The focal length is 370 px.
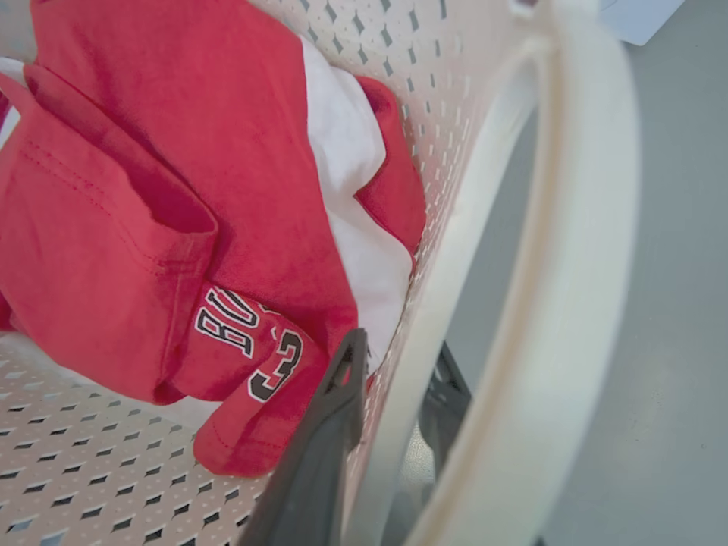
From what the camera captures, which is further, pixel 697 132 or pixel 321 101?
pixel 697 132

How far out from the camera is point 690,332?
14.64 inches

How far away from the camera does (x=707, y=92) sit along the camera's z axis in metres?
0.403

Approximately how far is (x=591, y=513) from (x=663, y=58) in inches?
20.65

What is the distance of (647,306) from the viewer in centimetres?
38.8

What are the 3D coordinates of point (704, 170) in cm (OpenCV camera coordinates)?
(38.0, -11.6, 39.3)

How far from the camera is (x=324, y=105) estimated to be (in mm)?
146

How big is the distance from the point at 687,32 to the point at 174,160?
21.82 inches

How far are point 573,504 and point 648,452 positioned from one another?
0.098 m

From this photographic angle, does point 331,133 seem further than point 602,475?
No

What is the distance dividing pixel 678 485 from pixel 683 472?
0.015 m

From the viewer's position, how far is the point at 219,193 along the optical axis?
14.7cm

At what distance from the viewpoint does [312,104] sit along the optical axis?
5.75 inches

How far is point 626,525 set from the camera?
0.352 meters

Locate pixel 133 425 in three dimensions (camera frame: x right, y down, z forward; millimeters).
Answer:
(-107, 71, 171)

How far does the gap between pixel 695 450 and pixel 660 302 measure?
0.160 metres

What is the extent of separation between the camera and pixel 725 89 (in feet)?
1.305

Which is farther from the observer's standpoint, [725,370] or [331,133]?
[725,370]

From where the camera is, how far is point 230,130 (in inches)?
5.86

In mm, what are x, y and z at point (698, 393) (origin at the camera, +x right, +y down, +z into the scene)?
(356, 127, 358)

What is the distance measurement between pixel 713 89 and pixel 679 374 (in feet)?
1.073
